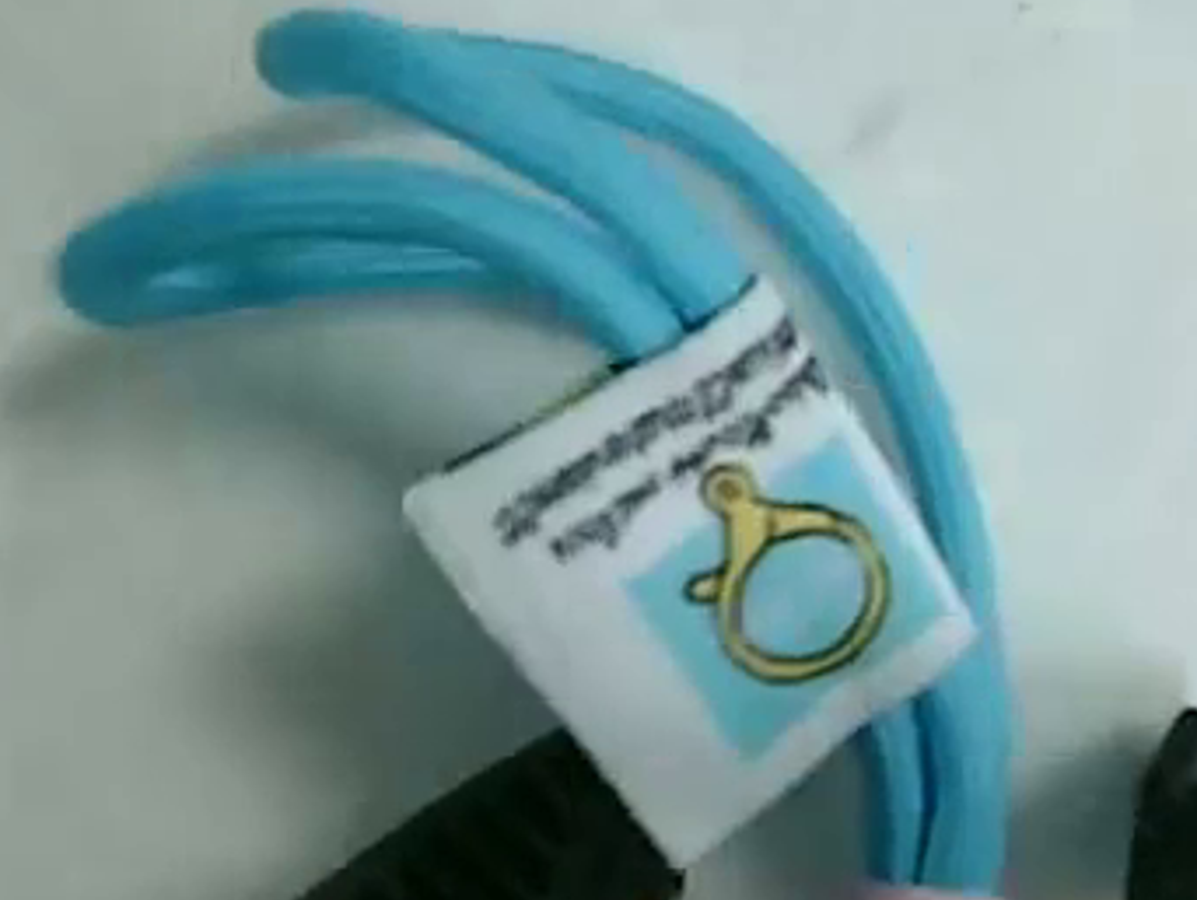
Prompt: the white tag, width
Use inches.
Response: Approximately 1.2 inches

